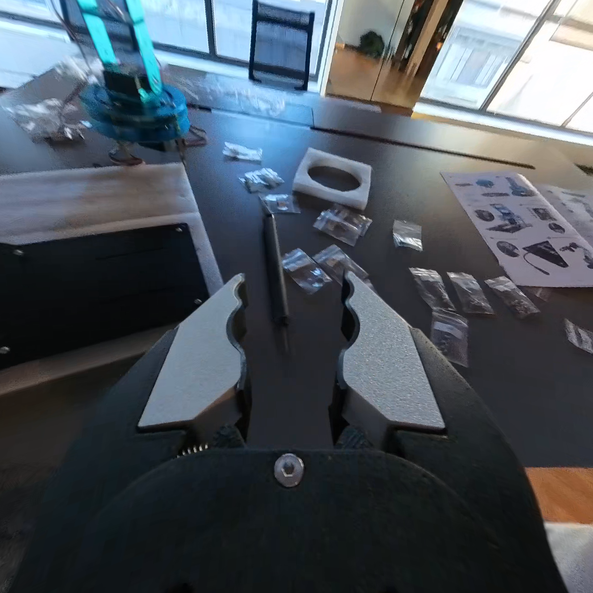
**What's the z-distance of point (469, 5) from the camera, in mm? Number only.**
2461

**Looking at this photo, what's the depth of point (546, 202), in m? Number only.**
0.472

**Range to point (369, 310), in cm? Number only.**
10.1

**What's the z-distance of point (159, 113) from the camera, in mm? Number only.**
306

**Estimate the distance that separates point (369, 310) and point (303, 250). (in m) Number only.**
0.226

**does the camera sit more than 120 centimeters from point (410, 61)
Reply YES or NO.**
YES

